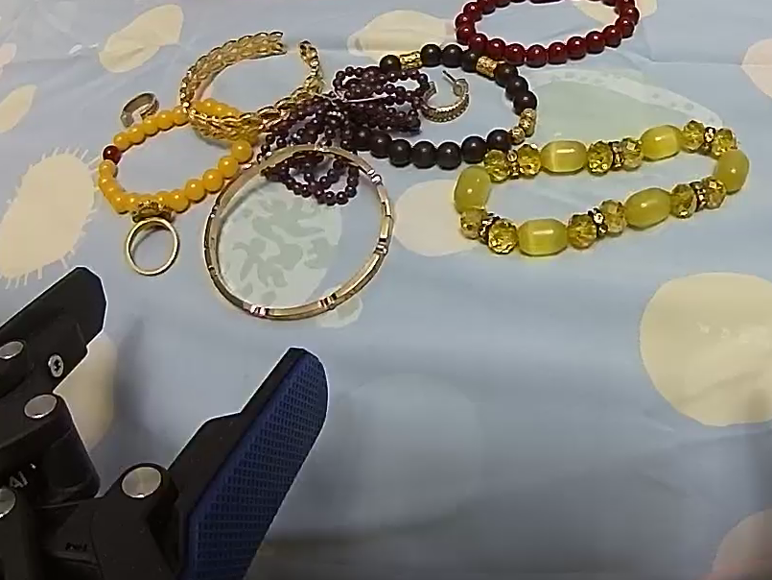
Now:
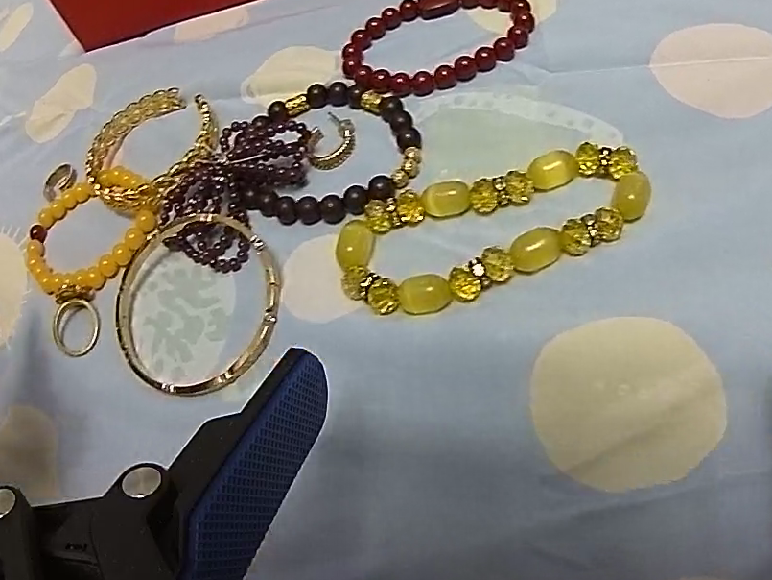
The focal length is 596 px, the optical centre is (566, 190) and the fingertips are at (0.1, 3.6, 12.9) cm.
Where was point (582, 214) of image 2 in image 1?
[691, 180]
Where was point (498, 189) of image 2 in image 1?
[614, 152]
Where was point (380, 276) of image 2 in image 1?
[500, 217]
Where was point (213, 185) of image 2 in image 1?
[327, 120]
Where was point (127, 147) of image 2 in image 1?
[218, 83]
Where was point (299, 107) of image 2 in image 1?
[413, 63]
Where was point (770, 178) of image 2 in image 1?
out of view
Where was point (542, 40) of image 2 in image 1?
[644, 33]
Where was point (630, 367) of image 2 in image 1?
[732, 314]
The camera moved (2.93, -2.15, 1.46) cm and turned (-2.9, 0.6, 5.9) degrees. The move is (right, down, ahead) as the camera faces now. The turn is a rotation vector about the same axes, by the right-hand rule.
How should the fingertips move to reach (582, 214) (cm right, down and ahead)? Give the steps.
Same point in image 1: (691, 180)
Lens distortion: small
With the camera's turn undone = (691, 180) rotated by (2.9, -0.6, -5.9) degrees = (682, 137)
Parallax in x = 682 - 582 = 100 px
Pixels from centre = 682 - 566 = 116 px
Depth = (focal length * move right - pixels from centre * move ahead) / parallax = (596 * 2.93 - 116 * 1.46) / 100 = (1746.28 - 169.36) / 100 = 1576.92 / 100 = 15.8 cm
Right of the camera = (x - centre x) * depth / focal length = (582 - 566) * 15.8 / 596 = 0.4 cm
Down from the camera = (y - centre y) * depth / focal length = (214 - 190) * 15.8 / 596 = 0.6 cm
From the fingertips = (right, down, depth) - fingertips = (0.4, 0.6, 15.8) - (0.1, 3.6, 12.9) = (0.3, -3.0, 2.9) cm
Would the fingertips close on that exact spot? no
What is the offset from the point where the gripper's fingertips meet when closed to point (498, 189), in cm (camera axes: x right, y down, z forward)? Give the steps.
Same point in image 1: (614, 152)
Lens distortion: small
With the camera's turn undone = (614, 152) rotated by (2.9, -0.6, -5.9) degrees = (602, 117)
Parallax in x = 602 - 498 = 104 px
Pixels from centre = 602 - 566 = 36 px
Depth = (focal length * move right - pixels from centre * move ahead) / parallax = (596 * 2.93 - 36 * 1.46) / 104 = (1746.28 - 52.56) / 104 = 1693.72 / 104 = 16.3 cm
Right of the camera = (x - centre x) * depth / focal length = (498 - 566) * 16.3 / 596 = -1.9 cm
Down from the camera = (y - centre y) * depth / focal length = (189 - 190) * 16.3 / 596 = 0.0 cm
From the fingertips = (right, down, depth) - fingertips = (-1.9, 0.0, 16.3) - (0.1, 3.6, 12.9) = (-2.0, -3.6, 3.4) cm
Would the fingertips close on that exact spot? no
